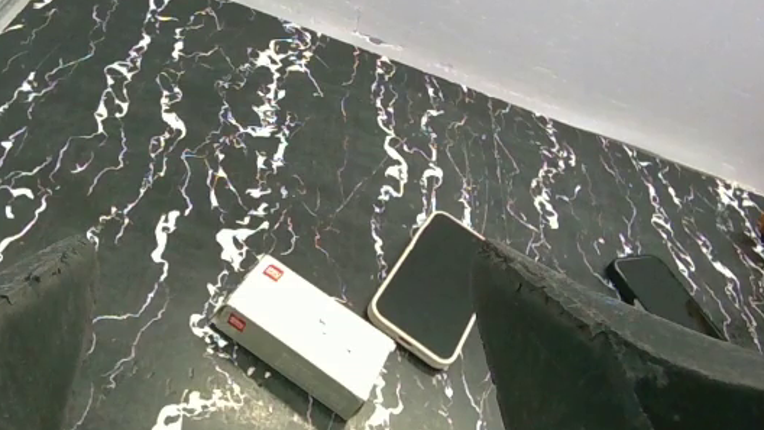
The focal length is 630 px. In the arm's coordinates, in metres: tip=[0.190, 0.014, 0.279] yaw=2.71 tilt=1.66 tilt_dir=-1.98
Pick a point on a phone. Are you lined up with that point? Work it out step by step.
Phone: pixel (420, 310)
Where the gripper would land if lowered straight down: below the image
Gap right in the image ≈ 0.193 m
Gap up in the image ≈ 0.179 m
Image right, in the arm's axes = (cos(yaw), sin(yaw)) = (cos(2.71), sin(2.71)) = (-0.908, 0.418)
Image up, in the arm's axes = (-sin(yaw), cos(yaw)) = (-0.418, -0.908)
Move = gap right × image right + gap up × image up = 0.193 × (-0.908, 0.418) + 0.179 × (-0.418, -0.908) = (-0.250, -0.082) m
Target = tip + move = (0.190, 0.014) + (-0.250, -0.082) = (-0.060, -0.068) m
Length of the move = √((-0.250)² + (-0.082)²) = 0.263 m
Lined up (within 0.02 m)? 0.263 ≥ 0.02, so no
